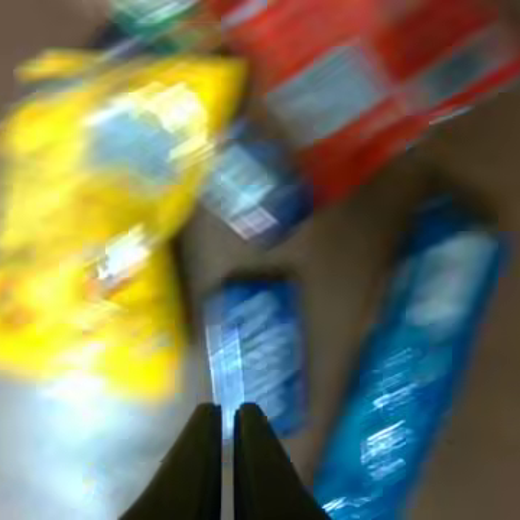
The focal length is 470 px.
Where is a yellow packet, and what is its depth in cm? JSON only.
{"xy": [100, 145], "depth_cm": 20.0}
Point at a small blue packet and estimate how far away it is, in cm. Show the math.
Pixel: (418, 344)
Opposite edges: (364, 346), (460, 385)
Size in the image = √((460 - 364)² + (385 - 346)²) = 104 px
Actual size ≈ 4.6 cm
Distance = focal length · actual size / size in the image = 470 · 4.6 / 104 = 20.8 cm
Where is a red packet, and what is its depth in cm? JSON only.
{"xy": [373, 65], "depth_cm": 21.0}
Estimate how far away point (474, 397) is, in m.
0.255
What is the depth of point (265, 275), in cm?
25.2
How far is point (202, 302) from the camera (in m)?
0.252
